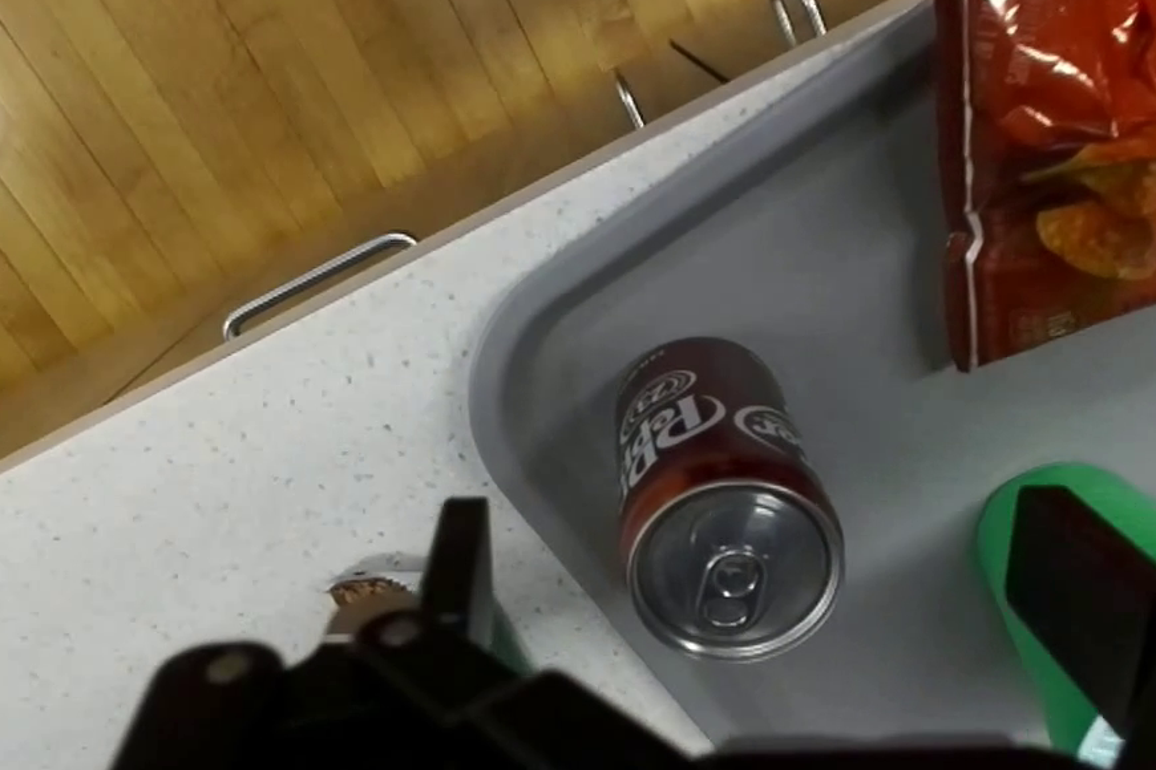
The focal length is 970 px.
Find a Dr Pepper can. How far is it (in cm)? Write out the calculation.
Pixel: (728, 522)
Edges: (620, 532), (810, 468)
Span in the image = √((810 − 620)² + (532 − 468)²) = 200 px
Physical span ≈ 5.1 cm
Depth = focal length × physical span ÷ span in the image = 970 × 5.1 ÷ 200 = 24.7 cm
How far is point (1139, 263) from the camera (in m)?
0.257
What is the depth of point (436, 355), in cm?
33.3
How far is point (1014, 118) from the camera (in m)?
0.239
